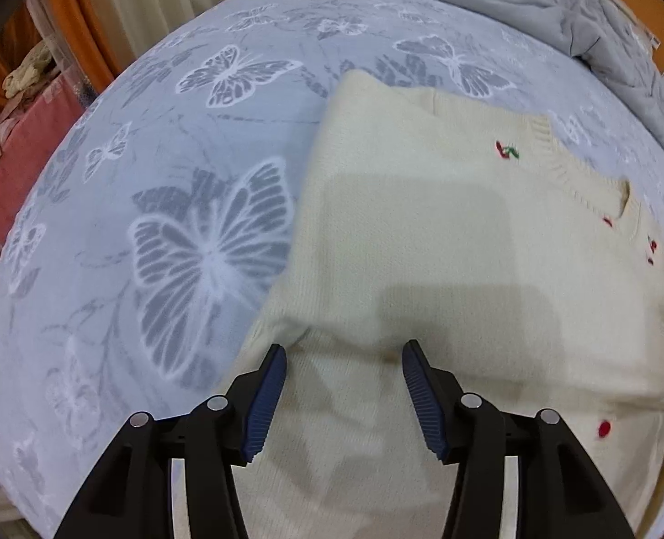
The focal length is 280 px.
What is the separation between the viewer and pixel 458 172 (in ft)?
0.486

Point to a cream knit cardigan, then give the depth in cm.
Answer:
[434,235], 13.1 cm

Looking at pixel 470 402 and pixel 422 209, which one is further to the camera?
pixel 422 209

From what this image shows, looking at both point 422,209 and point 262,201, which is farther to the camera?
point 262,201

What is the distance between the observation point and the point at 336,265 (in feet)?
0.405

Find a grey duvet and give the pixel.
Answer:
[617,38]

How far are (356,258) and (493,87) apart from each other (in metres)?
0.279

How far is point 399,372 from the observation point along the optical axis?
0.404 feet

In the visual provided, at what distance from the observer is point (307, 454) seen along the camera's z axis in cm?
11.0

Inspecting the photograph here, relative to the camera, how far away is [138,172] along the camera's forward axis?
0.172m

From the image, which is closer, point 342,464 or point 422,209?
point 342,464

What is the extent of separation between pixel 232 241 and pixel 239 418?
0.105 m

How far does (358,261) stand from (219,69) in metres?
0.265

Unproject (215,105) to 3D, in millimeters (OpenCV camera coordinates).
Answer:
(-101, -142, 198)

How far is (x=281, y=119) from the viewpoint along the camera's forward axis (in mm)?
188

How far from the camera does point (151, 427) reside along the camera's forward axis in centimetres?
6.0

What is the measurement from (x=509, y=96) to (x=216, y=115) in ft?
0.990

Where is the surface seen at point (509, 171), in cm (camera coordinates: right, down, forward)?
(12.6, -7.1, 16.4)

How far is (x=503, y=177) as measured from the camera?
0.519 feet
